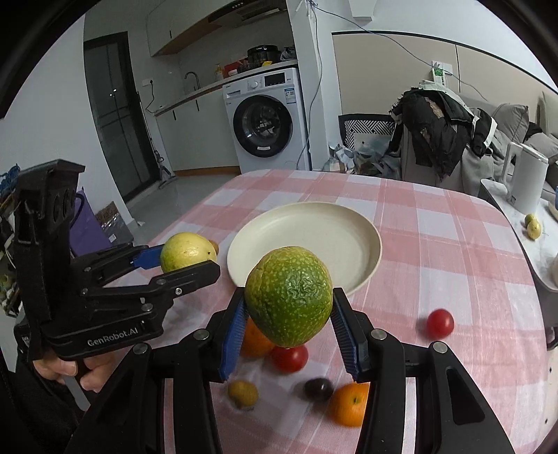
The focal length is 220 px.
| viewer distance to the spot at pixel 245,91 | 1215 mm. |
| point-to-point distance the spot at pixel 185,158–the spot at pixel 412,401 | 2587 mm. |
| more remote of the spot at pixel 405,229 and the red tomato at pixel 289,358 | The spot at pixel 405,229. |
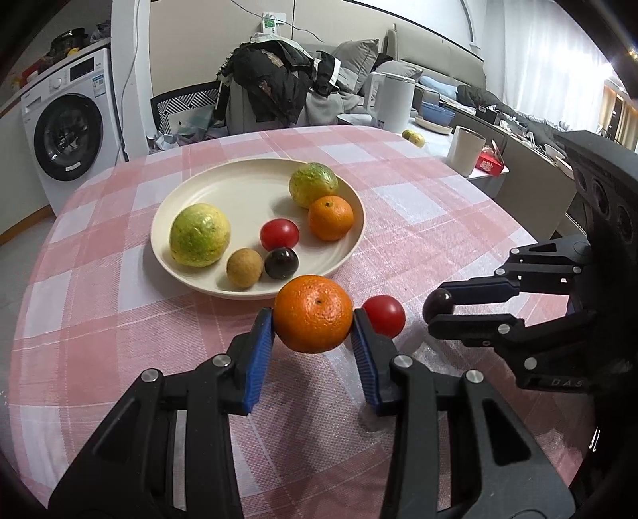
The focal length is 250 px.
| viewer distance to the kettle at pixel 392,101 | 722 mm. |
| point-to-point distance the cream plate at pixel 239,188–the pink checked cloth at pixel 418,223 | 205 mm. |
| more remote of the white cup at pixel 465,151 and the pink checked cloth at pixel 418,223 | The white cup. |
